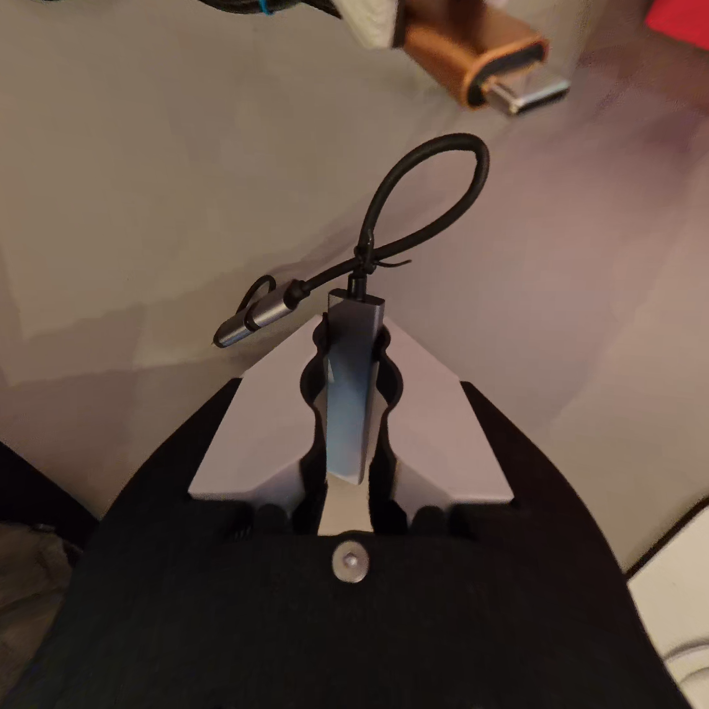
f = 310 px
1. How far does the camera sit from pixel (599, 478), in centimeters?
16.0
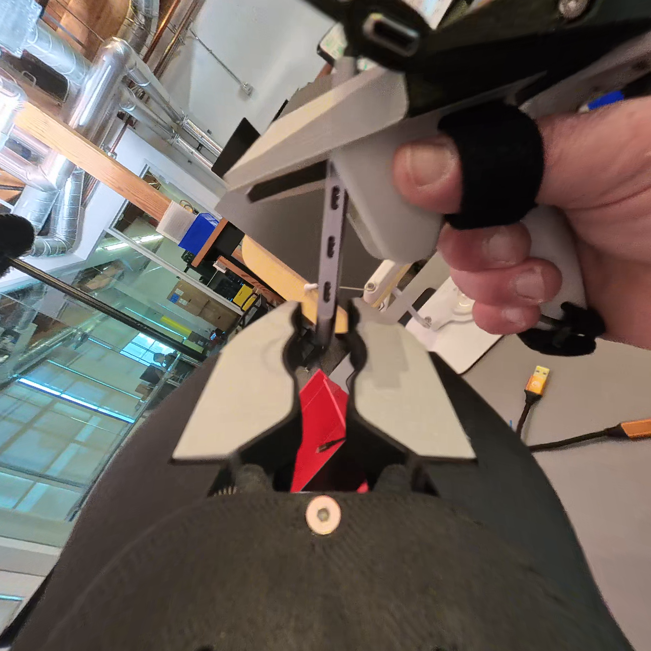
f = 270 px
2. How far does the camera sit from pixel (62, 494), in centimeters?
393.2
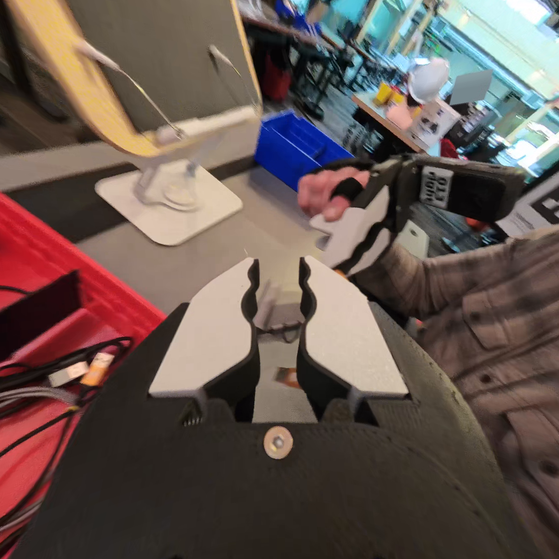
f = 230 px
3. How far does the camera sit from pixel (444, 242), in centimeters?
296.2
